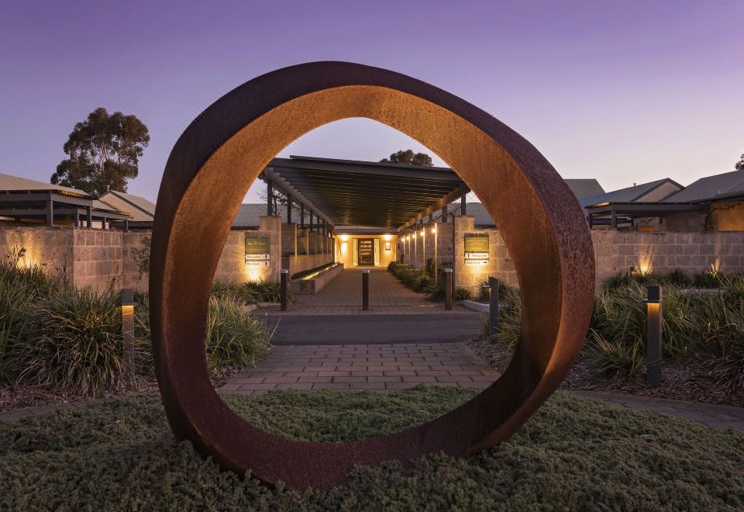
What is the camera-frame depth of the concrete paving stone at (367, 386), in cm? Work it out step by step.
Opposite edges: (350, 386), (386, 386)
Actual size across the view ≈ 36.4 cm
Size in pixels = 386 − 350 = 36 px
Focal length ≈ 490 px
Depth = focal length × actual size / size in pixels = 490 × 36.4 / 36 = 495.4 cm
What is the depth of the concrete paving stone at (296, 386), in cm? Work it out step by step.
Opposite edges: (276, 386), (313, 386)
Actual size across the view ≈ 37.4 cm
Size in pixels = 313 − 276 = 37 px
Depth = focal length × actual size / size in pixels = 490 × 37.4 / 37 = 495.3 cm
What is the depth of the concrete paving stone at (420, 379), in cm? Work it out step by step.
Opposite edges: (401, 379), (436, 379)
Actual size across the view ≈ 37.1 cm
Size in pixels = 436 − 401 = 35 px
Depth = focal length × actual size / size in pixels = 490 × 37.1 / 35 = 519.4 cm
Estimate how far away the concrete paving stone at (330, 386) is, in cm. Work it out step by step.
Opposite edges: (312, 385), (350, 386)
Actual size across the view ≈ 39.0 cm
Size in pixels = √((350 − 312)² + (386 − 385)²) = 38 px
Depth = focal length × actual size / size in pixels = 490 × 39.0 / 38 = 502.9 cm
